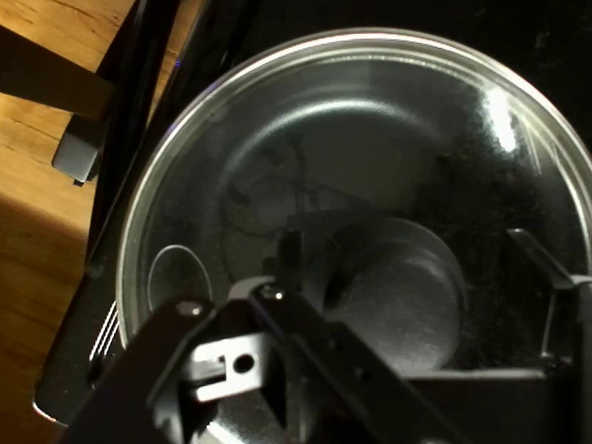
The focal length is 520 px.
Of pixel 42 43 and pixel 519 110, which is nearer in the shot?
pixel 519 110

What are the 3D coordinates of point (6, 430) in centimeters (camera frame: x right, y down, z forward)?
(-68.1, 49.2, 125.5)

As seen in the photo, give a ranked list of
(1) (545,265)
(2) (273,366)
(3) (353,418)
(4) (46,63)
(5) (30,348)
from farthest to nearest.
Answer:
(5) (30,348) > (4) (46,63) > (1) (545,265) > (2) (273,366) > (3) (353,418)

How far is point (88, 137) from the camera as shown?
3.547 feet

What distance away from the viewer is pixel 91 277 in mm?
290

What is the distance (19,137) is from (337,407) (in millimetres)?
1278

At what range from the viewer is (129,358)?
0.334 feet

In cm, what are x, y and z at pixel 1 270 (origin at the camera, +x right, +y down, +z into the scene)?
(-67.0, 10.9, 120.8)

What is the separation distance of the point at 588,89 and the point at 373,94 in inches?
6.71

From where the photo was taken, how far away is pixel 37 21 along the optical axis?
1115 millimetres

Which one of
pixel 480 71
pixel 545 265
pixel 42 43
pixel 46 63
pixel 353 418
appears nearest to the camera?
pixel 353 418

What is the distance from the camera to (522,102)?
0.617 feet

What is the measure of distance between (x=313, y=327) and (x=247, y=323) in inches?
0.84

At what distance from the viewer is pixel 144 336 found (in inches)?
4.28

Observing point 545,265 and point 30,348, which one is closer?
point 545,265

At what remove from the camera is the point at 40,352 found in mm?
1231

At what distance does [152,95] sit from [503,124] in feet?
0.83

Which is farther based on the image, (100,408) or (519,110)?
(519,110)

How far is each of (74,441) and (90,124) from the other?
1.09 meters

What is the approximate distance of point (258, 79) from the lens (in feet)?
0.62

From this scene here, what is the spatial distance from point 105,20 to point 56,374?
998mm

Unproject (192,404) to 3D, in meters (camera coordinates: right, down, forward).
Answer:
(-0.023, 0.040, 0.116)

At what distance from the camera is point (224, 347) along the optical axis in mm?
115
